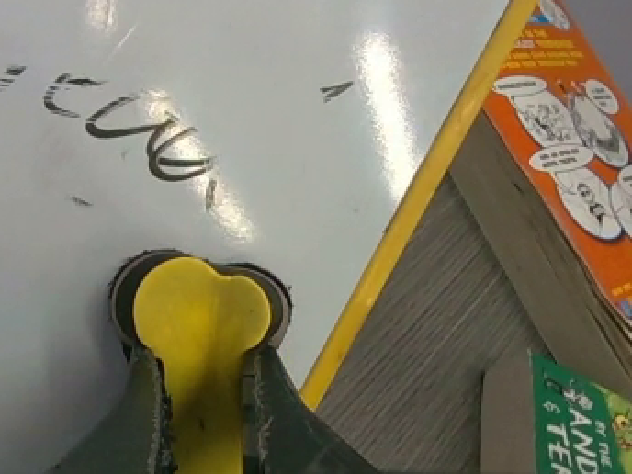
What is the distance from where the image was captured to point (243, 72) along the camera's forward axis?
0.489 ft

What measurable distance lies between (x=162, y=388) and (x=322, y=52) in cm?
7.6

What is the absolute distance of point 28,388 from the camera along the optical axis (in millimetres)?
140

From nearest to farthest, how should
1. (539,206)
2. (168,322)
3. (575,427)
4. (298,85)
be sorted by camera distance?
(168,322)
(298,85)
(575,427)
(539,206)

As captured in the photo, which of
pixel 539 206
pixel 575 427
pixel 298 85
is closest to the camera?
pixel 298 85

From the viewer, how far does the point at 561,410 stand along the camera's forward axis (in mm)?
254

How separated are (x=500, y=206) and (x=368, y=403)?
0.115 metres

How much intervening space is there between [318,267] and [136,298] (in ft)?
0.152

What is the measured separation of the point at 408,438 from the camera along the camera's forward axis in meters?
0.243

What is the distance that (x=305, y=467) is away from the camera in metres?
0.085

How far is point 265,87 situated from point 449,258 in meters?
0.167

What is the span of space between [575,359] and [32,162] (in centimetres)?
23.3

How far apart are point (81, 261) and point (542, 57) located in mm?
289

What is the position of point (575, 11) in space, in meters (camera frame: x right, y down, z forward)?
(0.155, -0.135, 0.459)

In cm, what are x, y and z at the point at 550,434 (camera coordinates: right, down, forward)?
(7.7, 6.6, 24.5)

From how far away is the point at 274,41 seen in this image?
0.490 ft

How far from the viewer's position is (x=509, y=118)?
32.3cm

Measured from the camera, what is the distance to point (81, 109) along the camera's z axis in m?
0.142

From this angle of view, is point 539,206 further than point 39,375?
Yes

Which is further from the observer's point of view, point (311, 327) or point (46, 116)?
point (311, 327)

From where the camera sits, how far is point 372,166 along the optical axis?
0.160 metres

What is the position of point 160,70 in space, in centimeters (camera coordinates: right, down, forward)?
(-3.2, -3.4, 14.5)

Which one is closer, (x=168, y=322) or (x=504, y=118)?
(x=168, y=322)
